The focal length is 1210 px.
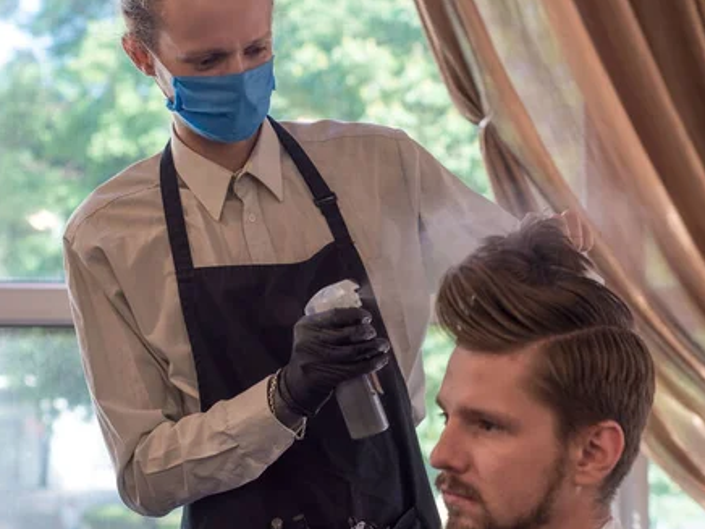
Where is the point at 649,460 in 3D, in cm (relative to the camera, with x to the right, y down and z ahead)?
(68, 45, 276)

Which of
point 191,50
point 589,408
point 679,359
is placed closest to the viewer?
point 589,408

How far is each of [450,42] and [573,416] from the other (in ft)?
4.10

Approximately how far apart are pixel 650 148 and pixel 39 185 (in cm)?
139

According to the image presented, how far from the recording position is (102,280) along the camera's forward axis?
195 cm

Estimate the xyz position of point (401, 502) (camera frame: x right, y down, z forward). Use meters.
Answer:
(0.08, 0.39, 1.97)

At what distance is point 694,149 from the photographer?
259cm

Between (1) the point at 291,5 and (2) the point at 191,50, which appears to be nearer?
(2) the point at 191,50

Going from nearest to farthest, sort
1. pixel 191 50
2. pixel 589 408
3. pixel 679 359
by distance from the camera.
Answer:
pixel 589 408 < pixel 191 50 < pixel 679 359

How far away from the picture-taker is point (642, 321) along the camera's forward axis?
2.59m

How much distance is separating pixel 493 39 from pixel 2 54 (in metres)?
1.13

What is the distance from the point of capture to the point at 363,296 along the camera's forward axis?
6.47 ft

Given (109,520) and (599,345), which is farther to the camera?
(109,520)

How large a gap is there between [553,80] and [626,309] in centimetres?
107

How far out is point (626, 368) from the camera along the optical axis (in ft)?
5.19

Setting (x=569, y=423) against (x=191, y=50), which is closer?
(x=569, y=423)

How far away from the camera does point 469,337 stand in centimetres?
164

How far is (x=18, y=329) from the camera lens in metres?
2.80

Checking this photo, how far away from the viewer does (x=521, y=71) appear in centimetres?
261

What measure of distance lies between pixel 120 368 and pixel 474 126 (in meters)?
1.19

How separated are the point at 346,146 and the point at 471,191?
227 mm

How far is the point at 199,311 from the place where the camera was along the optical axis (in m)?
1.92

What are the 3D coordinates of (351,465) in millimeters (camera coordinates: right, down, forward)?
(-1, 319, 1931)
